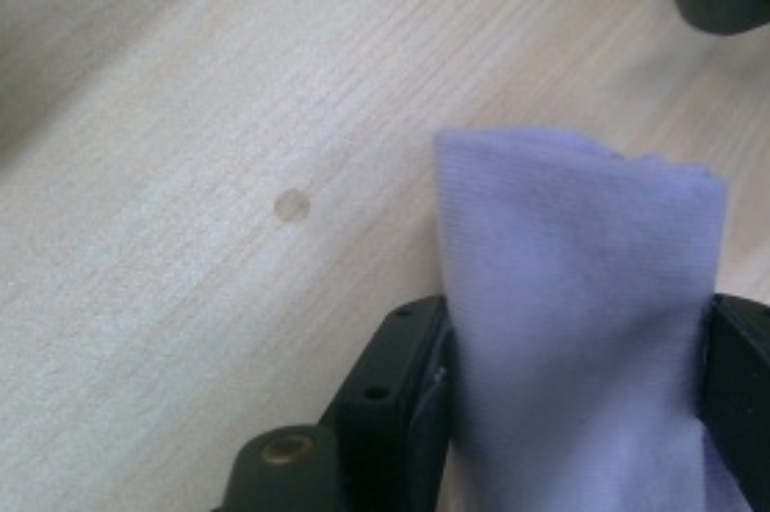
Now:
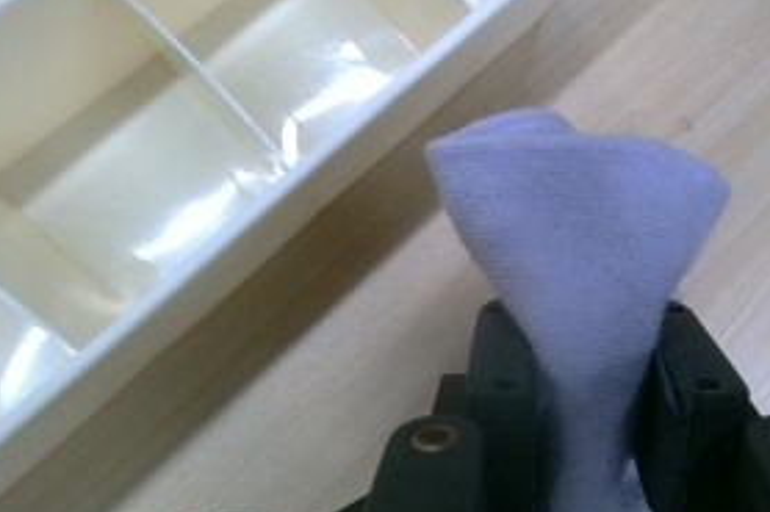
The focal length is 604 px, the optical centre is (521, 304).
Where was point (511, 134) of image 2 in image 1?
moved
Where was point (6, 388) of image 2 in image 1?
out of view
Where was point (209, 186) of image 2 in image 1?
out of view
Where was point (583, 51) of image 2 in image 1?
[37, 92]
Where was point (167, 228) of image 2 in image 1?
out of view
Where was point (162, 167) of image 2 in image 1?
out of view
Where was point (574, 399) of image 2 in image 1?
moved
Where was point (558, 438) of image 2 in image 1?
moved
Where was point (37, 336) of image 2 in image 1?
out of view
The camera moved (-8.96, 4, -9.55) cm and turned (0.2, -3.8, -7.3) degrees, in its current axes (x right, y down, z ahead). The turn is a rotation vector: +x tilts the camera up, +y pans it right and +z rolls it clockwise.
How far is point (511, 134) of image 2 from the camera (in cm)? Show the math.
In image 1: it moved, so can't triangulate
Depth by eye ≈ 8.1 cm
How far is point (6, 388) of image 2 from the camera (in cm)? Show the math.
In image 1: out of view, so can't triangulate
Depth by eye ≈ 15.7 cm
